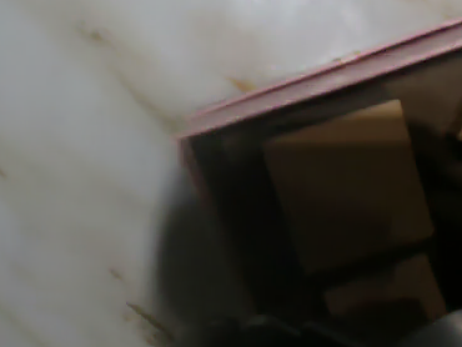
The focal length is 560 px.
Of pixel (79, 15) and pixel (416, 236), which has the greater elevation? pixel (416, 236)
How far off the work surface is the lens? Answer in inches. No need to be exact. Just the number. 11
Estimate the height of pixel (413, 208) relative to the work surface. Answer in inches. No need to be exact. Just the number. 3
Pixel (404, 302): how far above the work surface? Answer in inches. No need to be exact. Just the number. 2
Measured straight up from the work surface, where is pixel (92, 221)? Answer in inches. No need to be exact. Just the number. 0
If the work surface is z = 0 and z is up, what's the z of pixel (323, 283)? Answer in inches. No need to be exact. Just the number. 2
